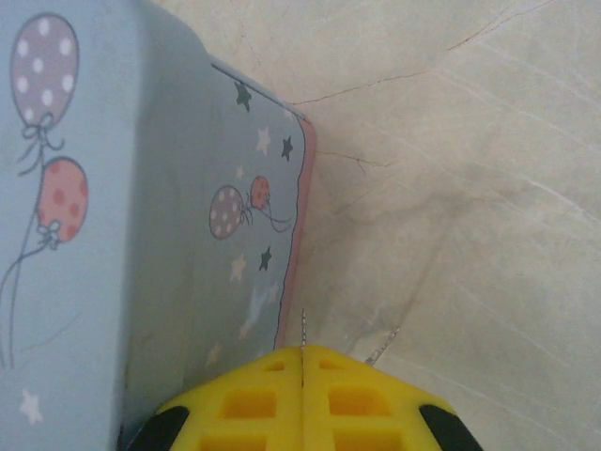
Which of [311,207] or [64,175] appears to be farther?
[311,207]

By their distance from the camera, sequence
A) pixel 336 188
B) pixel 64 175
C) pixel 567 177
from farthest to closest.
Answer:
pixel 336 188
pixel 567 177
pixel 64 175

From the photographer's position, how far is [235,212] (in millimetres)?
82

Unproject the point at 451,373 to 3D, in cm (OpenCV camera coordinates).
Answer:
(4.5, 4.3, 10.7)

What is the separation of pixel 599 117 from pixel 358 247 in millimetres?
70

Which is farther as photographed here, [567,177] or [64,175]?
[567,177]

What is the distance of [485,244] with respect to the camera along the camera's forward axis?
0.102 meters

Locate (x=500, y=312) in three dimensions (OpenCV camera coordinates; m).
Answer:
(0.057, 0.024, 0.102)

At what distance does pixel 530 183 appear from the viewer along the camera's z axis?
0.097m

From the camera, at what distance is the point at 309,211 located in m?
0.121

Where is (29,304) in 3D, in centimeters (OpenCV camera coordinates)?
(-4.4, 1.3, 6.0)

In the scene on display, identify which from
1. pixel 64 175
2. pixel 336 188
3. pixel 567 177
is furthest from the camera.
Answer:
pixel 336 188

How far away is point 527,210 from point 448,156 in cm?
2.5

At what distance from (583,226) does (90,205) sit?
0.111m

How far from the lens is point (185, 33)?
0.059m

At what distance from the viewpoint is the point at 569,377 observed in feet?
0.316

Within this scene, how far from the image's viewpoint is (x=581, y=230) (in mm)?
94

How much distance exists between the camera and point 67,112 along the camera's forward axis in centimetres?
5.6

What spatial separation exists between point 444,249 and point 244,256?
0.058 meters

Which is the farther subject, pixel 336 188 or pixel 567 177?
pixel 336 188

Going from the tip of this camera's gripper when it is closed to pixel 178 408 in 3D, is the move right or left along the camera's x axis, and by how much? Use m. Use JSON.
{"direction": "left", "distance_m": 0.022}

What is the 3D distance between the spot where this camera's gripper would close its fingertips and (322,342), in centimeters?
3.0

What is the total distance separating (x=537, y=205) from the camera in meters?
0.097

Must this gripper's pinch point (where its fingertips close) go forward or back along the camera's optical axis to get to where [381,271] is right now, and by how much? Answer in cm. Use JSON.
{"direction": "forward", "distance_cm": 2.1}

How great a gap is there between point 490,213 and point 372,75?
0.174 ft

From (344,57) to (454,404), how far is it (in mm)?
109

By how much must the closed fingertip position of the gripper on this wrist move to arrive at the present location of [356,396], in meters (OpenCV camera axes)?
(0.010, -0.002, -0.021)
